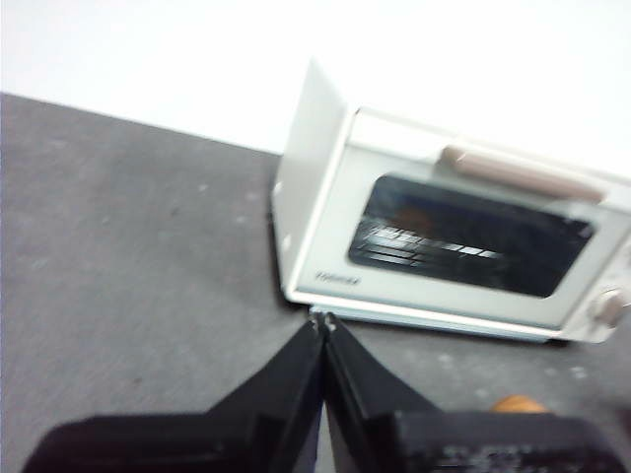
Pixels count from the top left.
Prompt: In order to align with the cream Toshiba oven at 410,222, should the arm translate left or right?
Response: right

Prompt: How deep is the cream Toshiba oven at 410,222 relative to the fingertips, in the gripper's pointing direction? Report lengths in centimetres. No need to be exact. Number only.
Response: 25

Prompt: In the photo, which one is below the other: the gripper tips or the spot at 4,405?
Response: the spot at 4,405

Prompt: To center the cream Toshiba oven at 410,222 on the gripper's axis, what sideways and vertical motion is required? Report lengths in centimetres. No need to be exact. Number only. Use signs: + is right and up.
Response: [7, -5]

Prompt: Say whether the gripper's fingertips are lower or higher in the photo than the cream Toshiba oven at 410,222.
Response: lower

